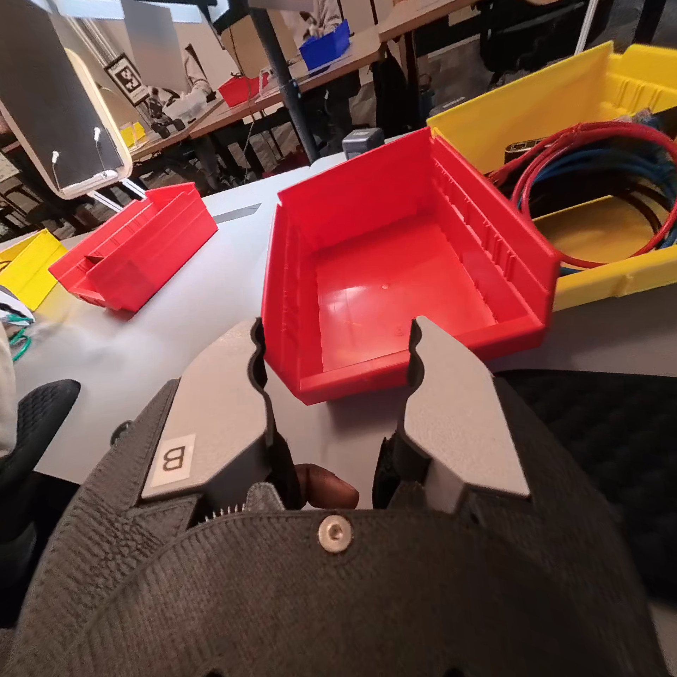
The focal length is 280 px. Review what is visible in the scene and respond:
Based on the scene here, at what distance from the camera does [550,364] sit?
240 millimetres

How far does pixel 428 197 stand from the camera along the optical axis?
1.300 feet

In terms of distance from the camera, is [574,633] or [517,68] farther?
[517,68]

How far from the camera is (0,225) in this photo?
3.416 m

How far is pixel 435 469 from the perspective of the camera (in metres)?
0.065

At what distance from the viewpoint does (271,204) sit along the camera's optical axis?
2.135 ft

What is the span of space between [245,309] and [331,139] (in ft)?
7.511

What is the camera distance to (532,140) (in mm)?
383

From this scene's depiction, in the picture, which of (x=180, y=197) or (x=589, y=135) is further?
(x=180, y=197)

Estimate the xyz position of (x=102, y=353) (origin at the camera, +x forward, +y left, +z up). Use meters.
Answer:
(0.509, 0.422, -0.027)

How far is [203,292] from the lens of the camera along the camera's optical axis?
51.8 centimetres

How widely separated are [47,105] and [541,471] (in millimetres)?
1093

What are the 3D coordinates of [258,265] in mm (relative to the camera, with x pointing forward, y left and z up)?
(507, 142, 130)

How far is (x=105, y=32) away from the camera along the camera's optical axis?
295.4 cm

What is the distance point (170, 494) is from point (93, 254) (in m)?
0.793

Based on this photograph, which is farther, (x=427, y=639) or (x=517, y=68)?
(x=517, y=68)

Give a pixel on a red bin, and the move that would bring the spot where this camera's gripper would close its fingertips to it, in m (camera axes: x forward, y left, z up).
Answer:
[403,278], offset (0.213, -0.082, 0.065)

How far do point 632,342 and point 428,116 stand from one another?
8.851 ft
